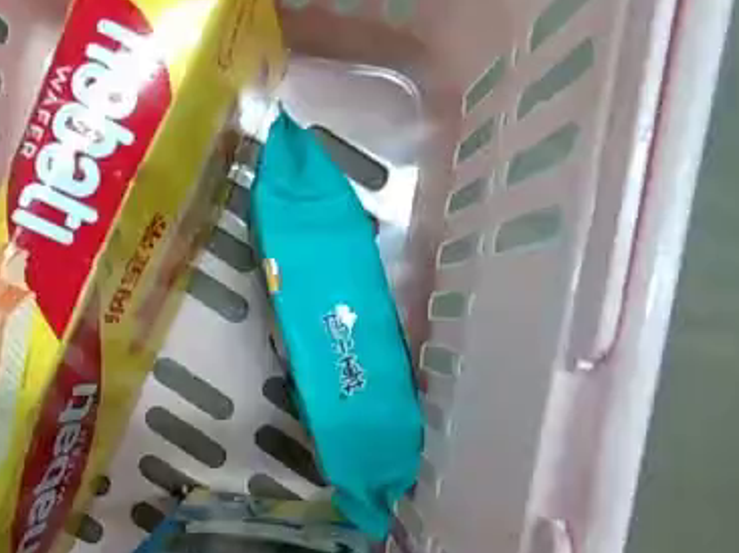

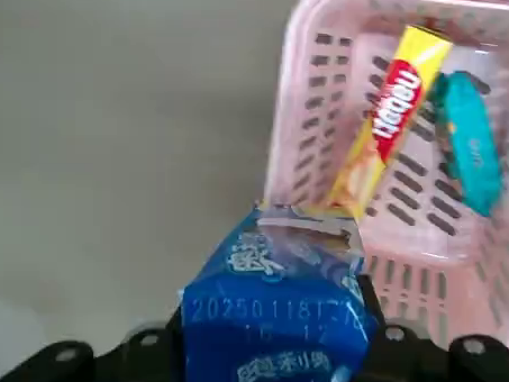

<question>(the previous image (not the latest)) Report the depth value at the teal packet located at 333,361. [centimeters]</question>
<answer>I'd say 24.2 cm.</answer>
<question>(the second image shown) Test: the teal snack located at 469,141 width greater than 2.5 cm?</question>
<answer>Yes.</answer>
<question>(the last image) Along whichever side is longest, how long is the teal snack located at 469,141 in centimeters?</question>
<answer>Somewhere around 13.2 cm.</answer>
